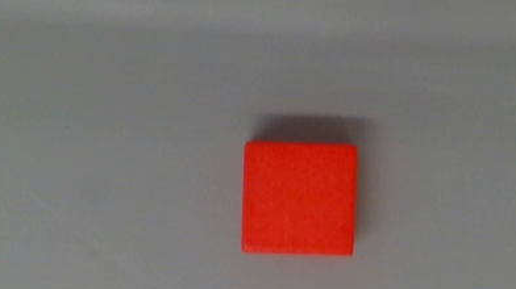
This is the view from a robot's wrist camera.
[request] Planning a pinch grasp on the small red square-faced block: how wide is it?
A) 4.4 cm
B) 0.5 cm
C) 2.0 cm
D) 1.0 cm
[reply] A
